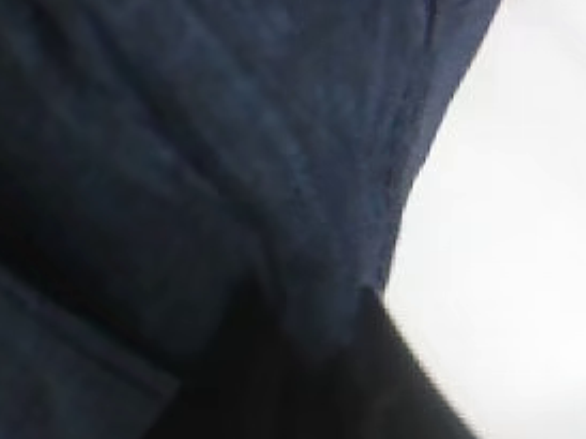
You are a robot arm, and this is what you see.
distance between the surface at 495,95 and the surface at 550,26 = 4.2 centimeters
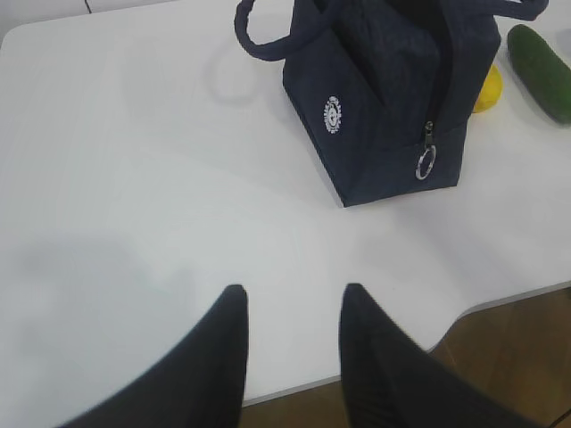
distance between the surface at 1,300 and the surface at 408,283 = 36.9 centimeters
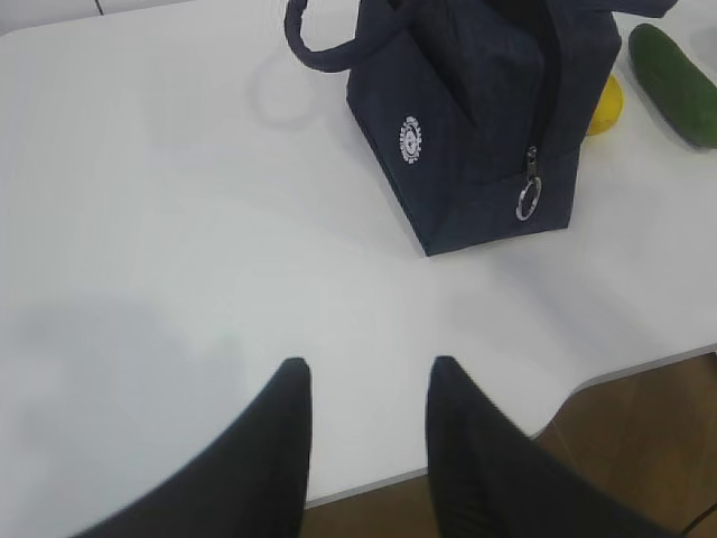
distance between the surface at 78,73 and the surface at 490,501 = 67.2 centimeters
